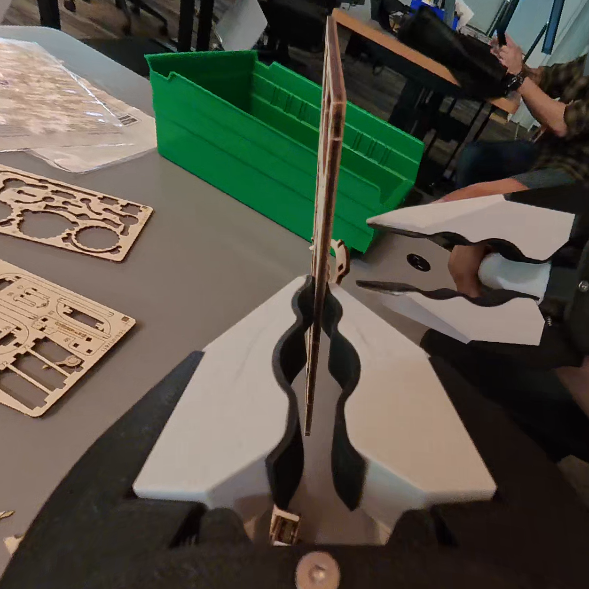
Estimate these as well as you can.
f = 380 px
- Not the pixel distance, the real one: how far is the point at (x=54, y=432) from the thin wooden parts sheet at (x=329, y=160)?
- The vector from the point at (x=54, y=432) to the thin wooden parts sheet at (x=329, y=160) has a length of 23.0 cm.
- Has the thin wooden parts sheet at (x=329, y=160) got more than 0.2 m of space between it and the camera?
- no
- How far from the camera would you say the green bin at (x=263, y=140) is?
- Measured from the camera, the green bin at (x=263, y=140) is 40.0 cm away.
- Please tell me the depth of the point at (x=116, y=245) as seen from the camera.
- The estimated depth of the point at (x=116, y=245) from the camera is 35.4 cm.
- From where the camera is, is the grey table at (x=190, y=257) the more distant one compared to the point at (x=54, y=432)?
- yes
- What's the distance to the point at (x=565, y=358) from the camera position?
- In camera coordinates, the point at (x=565, y=358) has a depth of 19.2 cm.
